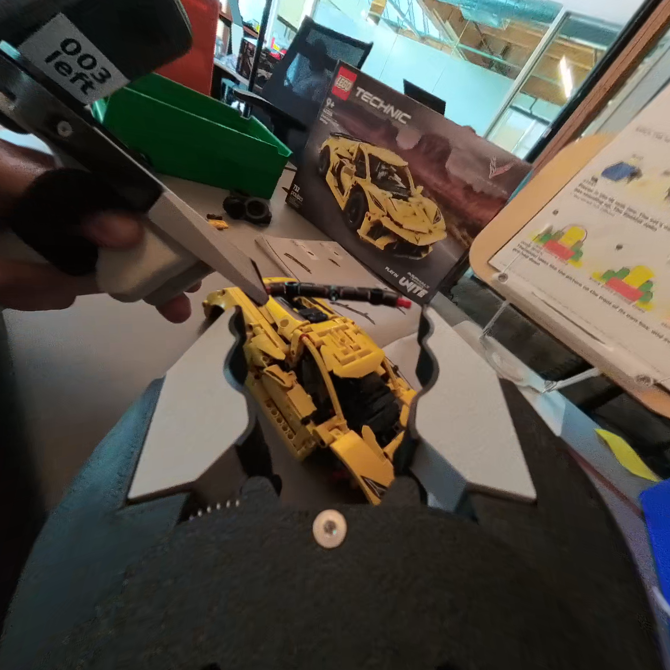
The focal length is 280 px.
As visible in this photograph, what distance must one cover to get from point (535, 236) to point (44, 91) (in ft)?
1.609

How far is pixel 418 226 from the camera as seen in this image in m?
0.499

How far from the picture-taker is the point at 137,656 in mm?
37

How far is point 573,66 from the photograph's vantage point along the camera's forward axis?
306.1 centimetres

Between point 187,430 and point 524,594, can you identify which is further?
point 187,430

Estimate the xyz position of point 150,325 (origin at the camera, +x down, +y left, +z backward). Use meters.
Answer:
(-0.009, 0.164, -0.251)

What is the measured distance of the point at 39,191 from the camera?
11.3cm

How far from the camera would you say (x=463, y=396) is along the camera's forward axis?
0.081 m

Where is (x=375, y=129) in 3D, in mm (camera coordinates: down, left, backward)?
(-359, -71, -493)

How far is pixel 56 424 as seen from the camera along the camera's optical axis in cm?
17.0

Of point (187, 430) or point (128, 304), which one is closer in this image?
point (187, 430)

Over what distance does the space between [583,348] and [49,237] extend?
1.615 feet

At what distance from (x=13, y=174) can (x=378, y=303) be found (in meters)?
0.166

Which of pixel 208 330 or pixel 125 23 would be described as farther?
pixel 125 23

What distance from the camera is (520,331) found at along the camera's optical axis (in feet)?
9.659

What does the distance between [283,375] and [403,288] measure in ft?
1.268

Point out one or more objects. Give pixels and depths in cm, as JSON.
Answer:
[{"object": "green bin", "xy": [188, 138], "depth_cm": 44.8}]

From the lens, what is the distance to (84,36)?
14.0cm
